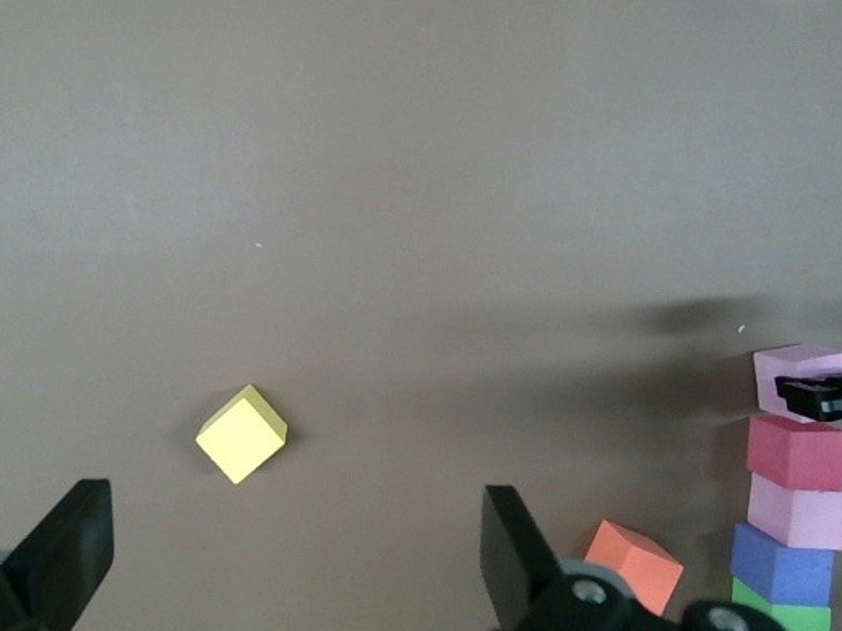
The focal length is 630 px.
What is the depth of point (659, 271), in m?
0.668
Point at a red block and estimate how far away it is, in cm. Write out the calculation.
Position in the image: (795, 455)
Opposite edges: (795, 489), (800, 424)
Apparent span = sqrt((800 - 795)**2 + (489 - 424)**2) = 65 px
Real span ~ 6.5 cm
Depth = focal length * real span / apparent span = 630 * 6.5 / 65 = 63.0 cm
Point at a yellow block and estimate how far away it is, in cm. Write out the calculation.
Position in the image: (244, 433)
Opposite edges: (220, 409), (265, 460)
Apparent span = sqrt((265 - 220)**2 + (460 - 409)**2) = 68 px
Real span ~ 6.6 cm
Depth = focal length * real span / apparent span = 630 * 6.6 / 68 = 61.1 cm
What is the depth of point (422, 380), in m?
0.666
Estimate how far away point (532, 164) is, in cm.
65.6
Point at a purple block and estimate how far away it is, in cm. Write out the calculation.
Position in the image: (789, 576)
Opposite edges: (770, 602), (788, 548)
Apparent span = sqrt((788 - 770)**2 + (602 - 548)**2) = 57 px
Real span ~ 5.9 cm
Depth = focal length * real span / apparent span = 630 * 5.9 / 57 = 65.2 cm
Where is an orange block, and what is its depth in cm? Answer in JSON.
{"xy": [648, 568], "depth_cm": 62.5}
